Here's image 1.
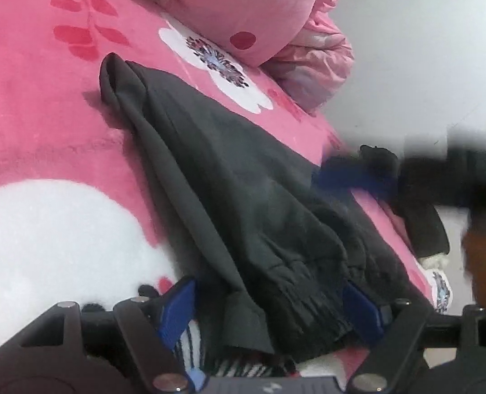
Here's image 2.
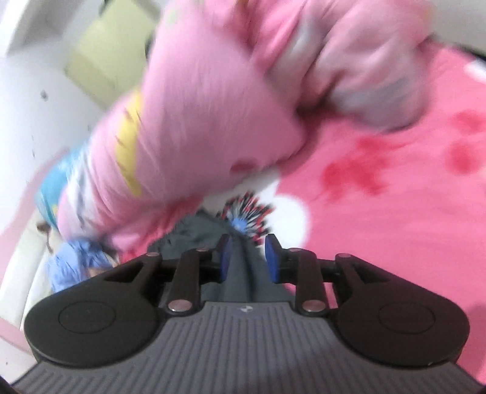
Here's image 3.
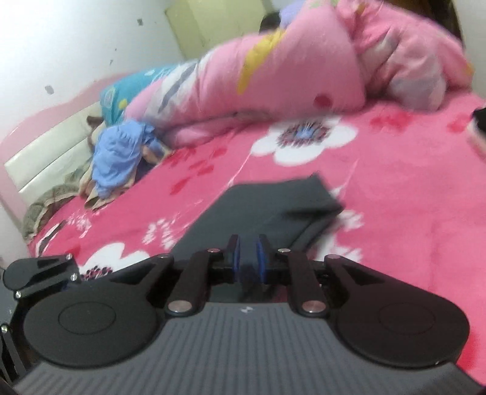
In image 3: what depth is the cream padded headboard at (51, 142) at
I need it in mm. The picture puts the cream padded headboard at (51, 142) at a depth of 1002 millimeters.
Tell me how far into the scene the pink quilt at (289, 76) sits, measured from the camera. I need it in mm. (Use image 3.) The scene depth at the pink quilt at (289, 76) is 458 millimeters.
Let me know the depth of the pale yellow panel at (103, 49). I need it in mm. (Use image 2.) The range from the camera to the pale yellow panel at (103, 49) is 1450 millimeters.
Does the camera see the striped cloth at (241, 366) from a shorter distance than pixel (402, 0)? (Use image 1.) yes
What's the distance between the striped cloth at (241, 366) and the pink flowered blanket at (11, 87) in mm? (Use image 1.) Measured point to point, the striped cloth at (241, 366) and the pink flowered blanket at (11, 87) are 202 millimeters apart.
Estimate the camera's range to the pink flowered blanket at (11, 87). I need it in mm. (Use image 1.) Seen from the camera, the pink flowered blanket at (11, 87) lies at a depth of 161 millimeters.
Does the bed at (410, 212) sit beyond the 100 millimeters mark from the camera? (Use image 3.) yes
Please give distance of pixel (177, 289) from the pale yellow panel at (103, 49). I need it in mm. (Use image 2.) The direct distance between pixel (177, 289) and the pale yellow panel at (103, 49) works out to 2270 millimeters.
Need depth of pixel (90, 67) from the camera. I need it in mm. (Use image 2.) The estimated depth of pixel (90, 67) from the camera is 1536 millimeters.
